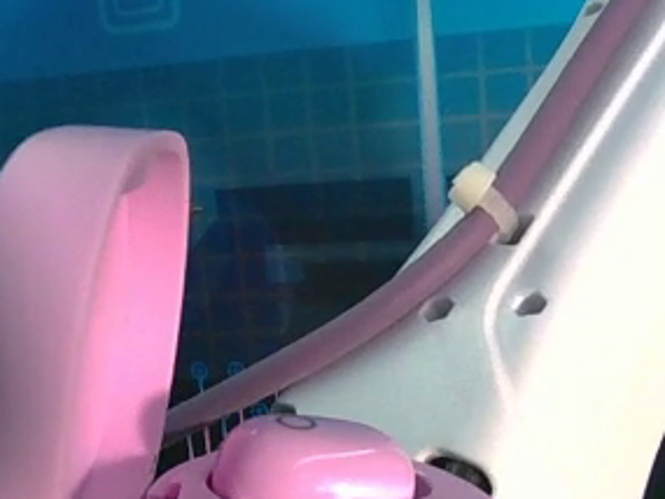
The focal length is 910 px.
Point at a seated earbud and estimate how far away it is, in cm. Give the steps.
Pixel: (295, 474)
Endpoints: (211, 472), (414, 472)
Size in the image = 414 − 211 = 203 px
Actual size ≈ 2.0 cm
Depth = focal length × actual size ÷ size in the image = 910 × 2.0 ÷ 203 = 9.0 cm
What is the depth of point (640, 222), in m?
0.180
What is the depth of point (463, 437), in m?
0.156
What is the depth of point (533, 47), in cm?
70.6
